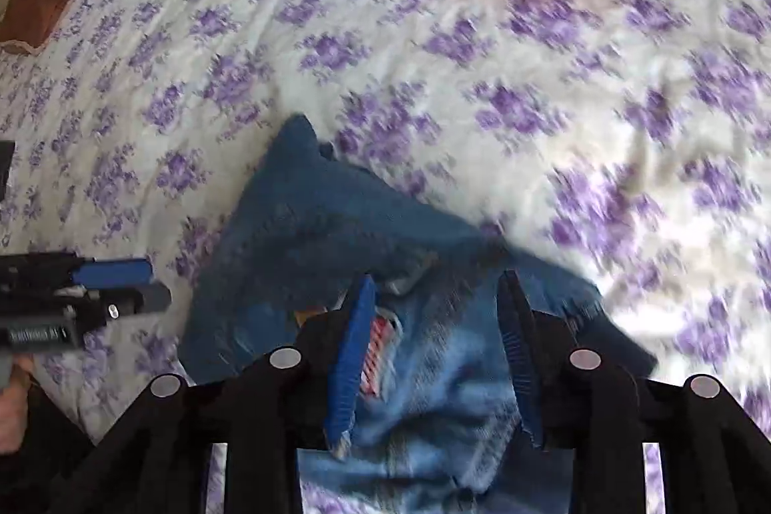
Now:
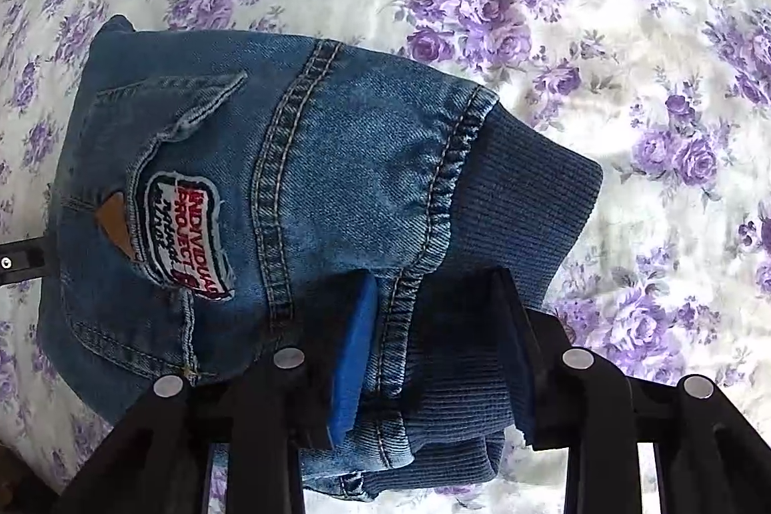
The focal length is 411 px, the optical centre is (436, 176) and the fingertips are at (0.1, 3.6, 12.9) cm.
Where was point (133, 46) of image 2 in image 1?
[328, 172]
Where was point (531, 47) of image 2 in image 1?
[633, 247]
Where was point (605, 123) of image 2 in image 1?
[665, 313]
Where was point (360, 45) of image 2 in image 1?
[517, 229]
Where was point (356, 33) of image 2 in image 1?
[515, 207]
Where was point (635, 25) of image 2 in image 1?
[706, 243]
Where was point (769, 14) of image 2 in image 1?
out of view
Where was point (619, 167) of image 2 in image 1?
[665, 344]
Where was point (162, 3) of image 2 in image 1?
[335, 97]
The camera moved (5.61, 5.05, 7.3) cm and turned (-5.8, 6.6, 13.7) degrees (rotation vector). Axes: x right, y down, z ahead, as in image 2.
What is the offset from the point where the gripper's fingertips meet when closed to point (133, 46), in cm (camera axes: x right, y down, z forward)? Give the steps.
In image 1: (328, 172)
Lens distortion: too large to triangulate
Depth by eye ≈ 13.7 cm
Right of the camera ≈ -13.3 cm
Down from the camera ≈ -5.7 cm
Offset = (right, down, depth) - fingertips = (-13.3, -5.7, 13.7) - (0.1, 3.6, 12.9) = (-13.4, -9.3, 0.8) cm
Is that point where the fingertips would close? no
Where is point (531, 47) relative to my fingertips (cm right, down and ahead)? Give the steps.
In image 1: (633, 247)
Lens distortion: too large to triangulate
Depth by eye ≈ 17.0 cm
Right of the camera ≈ 4.1 cm
Down from the camera ≈ -5.7 cm
Offset = (right, down, depth) - fingertips = (4.1, -5.7, 17.0) - (0.1, 3.6, 12.9) = (4.0, -9.3, 4.1) cm
Is that point where the fingertips would close? no
